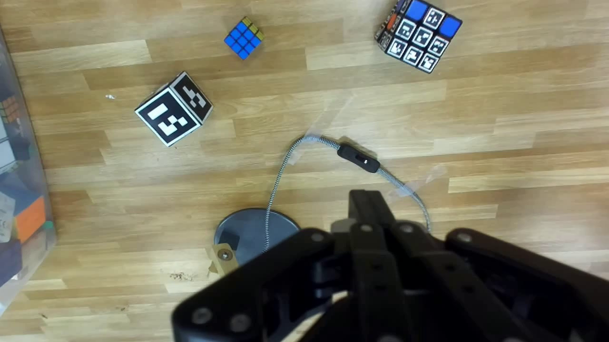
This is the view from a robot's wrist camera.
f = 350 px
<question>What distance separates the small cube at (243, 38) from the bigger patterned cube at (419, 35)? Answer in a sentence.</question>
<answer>I get 17.8 cm.</answer>
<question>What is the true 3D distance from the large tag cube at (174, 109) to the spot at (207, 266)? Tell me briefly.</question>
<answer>About 31.4 cm, straight-line.</answer>
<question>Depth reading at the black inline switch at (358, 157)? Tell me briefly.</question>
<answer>About 46.4 cm.</answer>
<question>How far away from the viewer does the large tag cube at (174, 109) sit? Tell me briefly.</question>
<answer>38.3 cm from the camera.</answer>
